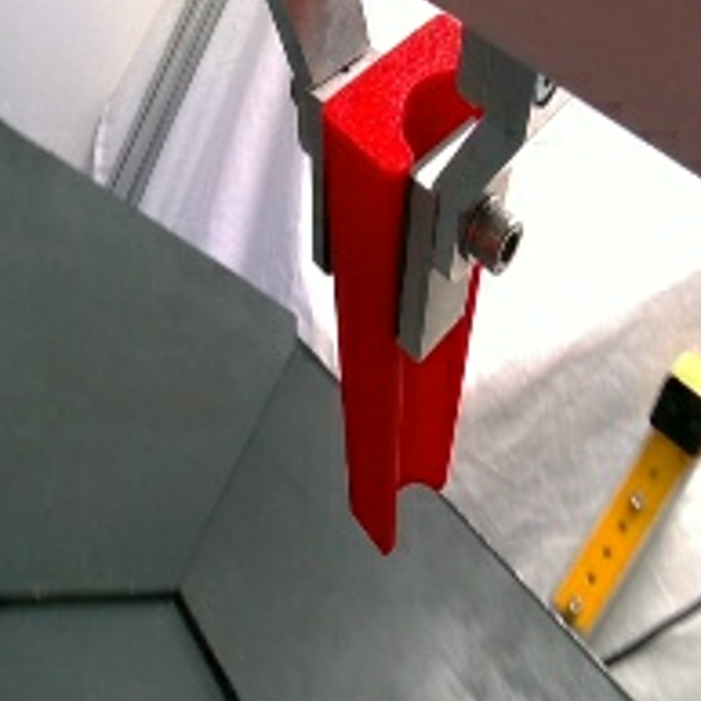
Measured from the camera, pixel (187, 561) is 41.3 cm away.
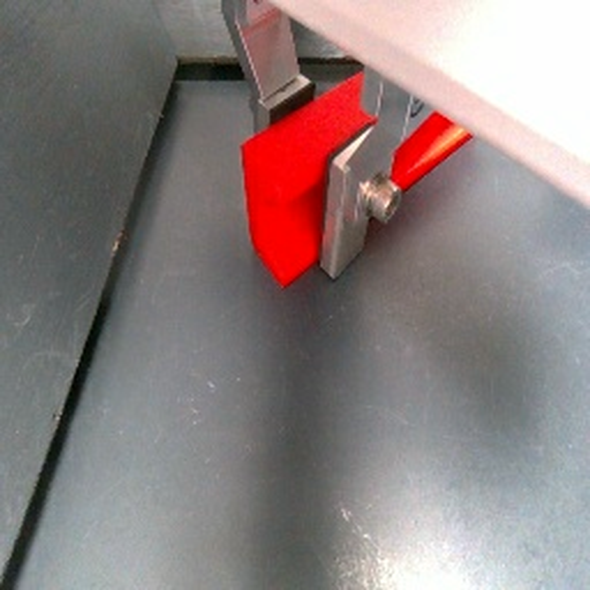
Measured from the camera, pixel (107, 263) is 13.5 cm away.
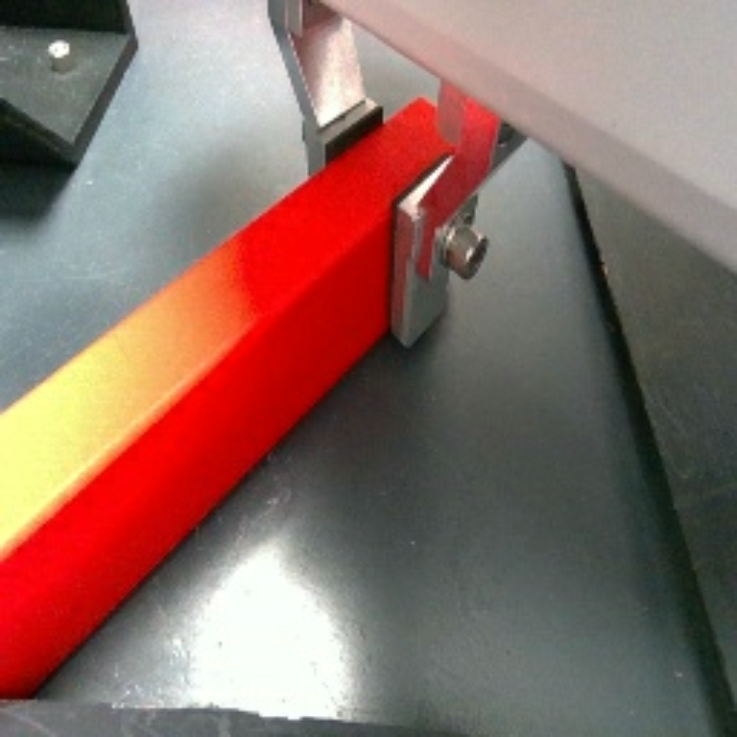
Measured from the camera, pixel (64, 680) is 10.2 cm away.
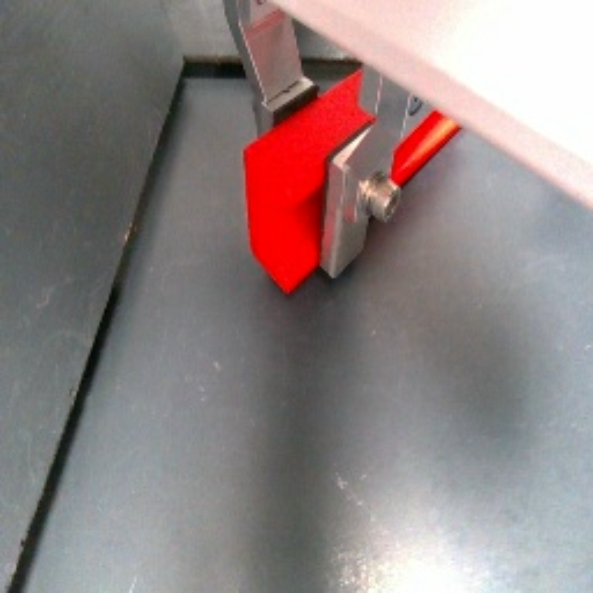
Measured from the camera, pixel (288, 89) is 14.3 cm away.
